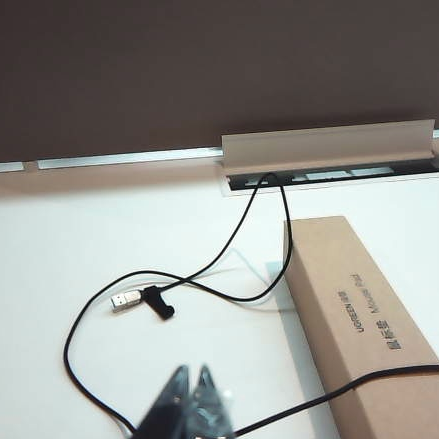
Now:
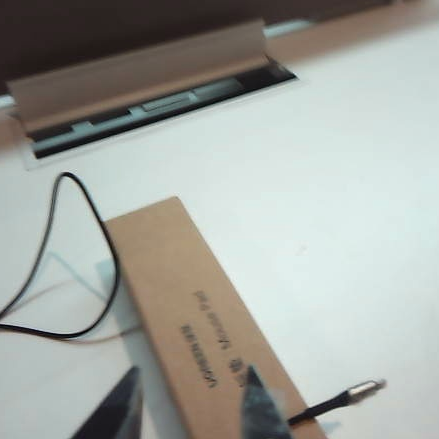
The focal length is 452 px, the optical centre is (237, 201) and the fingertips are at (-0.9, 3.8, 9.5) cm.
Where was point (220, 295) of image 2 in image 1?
[373, 280]
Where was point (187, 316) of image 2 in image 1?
[344, 287]
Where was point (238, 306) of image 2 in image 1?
[387, 290]
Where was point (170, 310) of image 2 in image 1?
[330, 280]
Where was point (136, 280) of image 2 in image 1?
[305, 257]
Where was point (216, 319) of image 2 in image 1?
[368, 294]
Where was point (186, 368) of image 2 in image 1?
[340, 316]
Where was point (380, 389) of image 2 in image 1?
out of view
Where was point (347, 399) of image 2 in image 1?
out of view
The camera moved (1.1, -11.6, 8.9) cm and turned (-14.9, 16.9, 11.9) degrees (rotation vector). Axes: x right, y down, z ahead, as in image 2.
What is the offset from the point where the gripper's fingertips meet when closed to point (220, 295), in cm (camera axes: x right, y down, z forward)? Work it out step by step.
Match in image 1: (373, 280)
Lens distortion: small
Corrected for the turn = (373, 280) rotated by (14.9, -16.9, -11.9) degrees = (236, 146)
Disparity in y = 146 - 295 = -149 px
Pixels from centre = 146 - 201 = -55 px
Depth = (focal length · move down - pixels from centre · move ahead) / disparity = (452 · (-11.6) - (-55) · 8.9) / (-149) = (-5243.2 - (-489.5)) / (-149) = -4753.7 / (-149) = 31.9 cm
Right of the camera = (x - centre x) · depth / focal length = (220 - 237) · 31.9 / 452 = -1.2 cm
Down from the camera = (y - centre y) · depth / focal length = (295 - 201) · 31.9 / 452 = 6.6 cm
Offset = (right, down, depth) - fingertips = (-1.2, 6.6, 31.9) - (-0.9, 3.8, 9.5) = (-0.3, 2.8, 22.4) cm
Between the fingers? no
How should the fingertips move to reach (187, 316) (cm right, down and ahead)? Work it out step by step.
Match in image 1: (344, 287)
Lens distortion: small
Corrected for the turn = (344, 287) rotated by (14.9, -16.9, -11.9) degrees = (211, 158)
Disparity in y = 158 - 316 = -158 px
Pixels from centre = 158 - 201 = -43 px
Depth = (focal length · move down - pixels from centre · move ahead) / disparity = (452 · (-11.6) - (-43) · 8.9) / (-158) = (-5243.2 - (-382.7)) / (-158) = -4860.5 / (-158) = 30.8 cm
Right of the camera = (x - centre x) · depth / focal length = (187 - 237) · 30.8 / 452 = -3.4 cm
Down from the camera = (y - centre y) · depth / focal length = (316 - 201) · 30.8 / 452 = 7.8 cm
Offset = (right, down, depth) - fingertips = (-3.4, 7.8, 30.8) - (-0.9, 3.8, 9.5) = (-2.5, 4.0, 21.3) cm
Between the fingers? no
